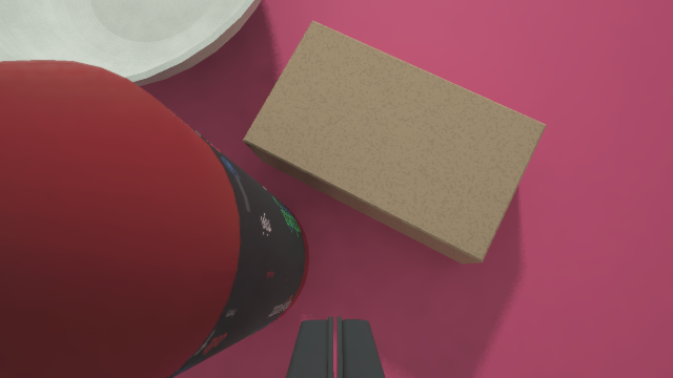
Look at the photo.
(1) Which is further off, the bottle located at (127, 232) or the spot at (331, 309)? Answer in a sentence.
Solution: That's the spot at (331, 309).
(2) which one closer to camera, the box located at (395, 142) or the spot at (660, 34)? Answer in a sentence.
Solution: That would be the box located at (395, 142).
(3) Is the spot at (390, 53) nearer than 100 mm to the camera or not? Yes or no?
Solution: no
